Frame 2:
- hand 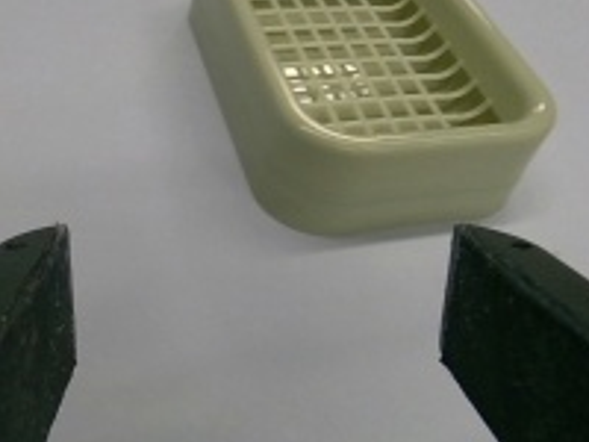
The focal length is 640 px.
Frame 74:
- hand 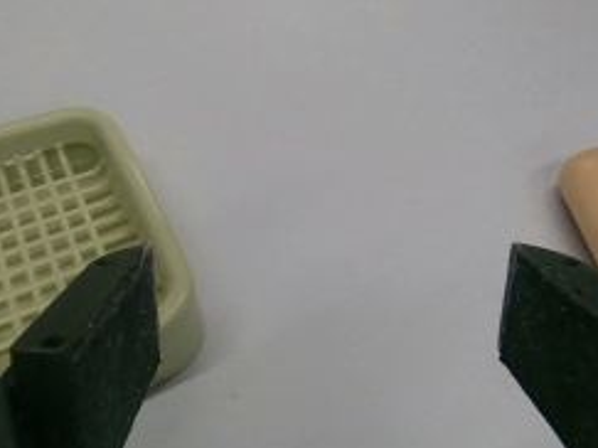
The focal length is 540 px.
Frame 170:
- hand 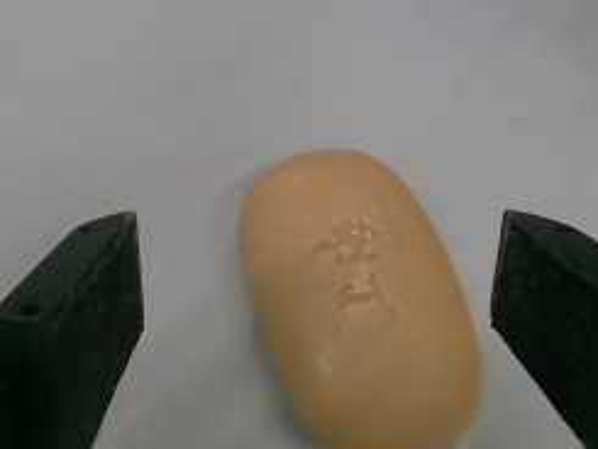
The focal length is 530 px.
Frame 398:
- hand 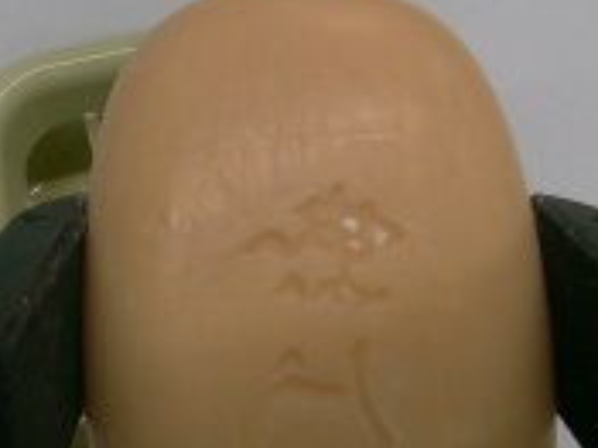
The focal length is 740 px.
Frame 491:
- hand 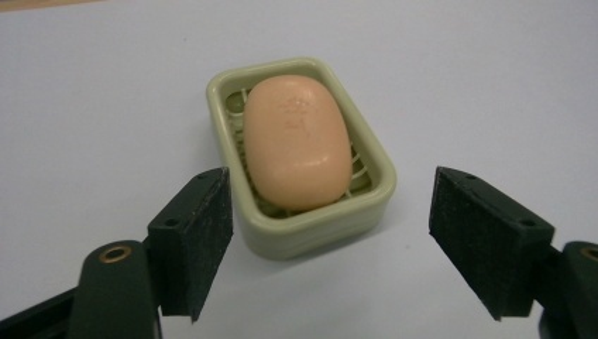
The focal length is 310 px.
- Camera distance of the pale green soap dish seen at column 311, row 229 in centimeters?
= 14.7
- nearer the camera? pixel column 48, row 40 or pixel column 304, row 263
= pixel column 304, row 263
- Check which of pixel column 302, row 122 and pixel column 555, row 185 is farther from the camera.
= pixel column 555, row 185
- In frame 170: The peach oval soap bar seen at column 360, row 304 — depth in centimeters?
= 13.7
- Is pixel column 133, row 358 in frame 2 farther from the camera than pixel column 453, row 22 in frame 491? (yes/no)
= no
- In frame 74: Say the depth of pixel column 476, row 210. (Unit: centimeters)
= 25.2
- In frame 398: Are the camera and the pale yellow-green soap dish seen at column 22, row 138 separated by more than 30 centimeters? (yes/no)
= no
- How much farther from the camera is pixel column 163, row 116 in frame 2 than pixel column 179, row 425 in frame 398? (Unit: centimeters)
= 13.3
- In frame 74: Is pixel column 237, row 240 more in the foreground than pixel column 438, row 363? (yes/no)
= no
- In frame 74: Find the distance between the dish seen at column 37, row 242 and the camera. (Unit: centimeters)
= 20.1
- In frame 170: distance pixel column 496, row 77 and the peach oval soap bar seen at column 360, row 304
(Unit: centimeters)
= 12.0
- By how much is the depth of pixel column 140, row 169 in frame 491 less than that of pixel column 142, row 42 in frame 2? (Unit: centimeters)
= 3.7
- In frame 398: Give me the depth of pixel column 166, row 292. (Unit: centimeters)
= 7.7
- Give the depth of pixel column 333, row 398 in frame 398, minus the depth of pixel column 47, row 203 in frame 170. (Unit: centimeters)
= -9.6
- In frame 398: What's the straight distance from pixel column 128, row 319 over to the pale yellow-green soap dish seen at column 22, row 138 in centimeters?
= 7.5
